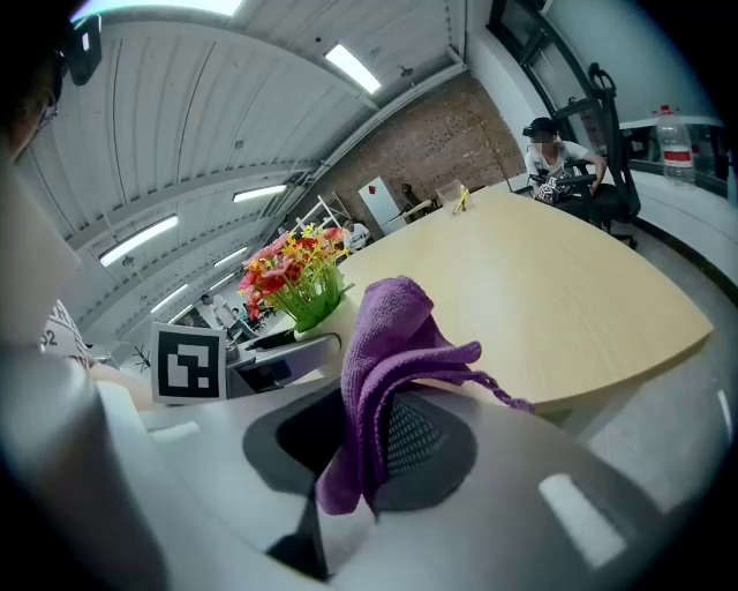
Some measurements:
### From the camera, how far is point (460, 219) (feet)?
1.7 ft

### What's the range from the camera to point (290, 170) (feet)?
10.0 ft

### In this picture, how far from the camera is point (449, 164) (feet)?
9.0 ft

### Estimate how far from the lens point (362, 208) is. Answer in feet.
13.2 ft

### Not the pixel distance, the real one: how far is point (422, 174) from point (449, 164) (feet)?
1.9 ft

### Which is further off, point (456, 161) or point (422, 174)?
point (422, 174)

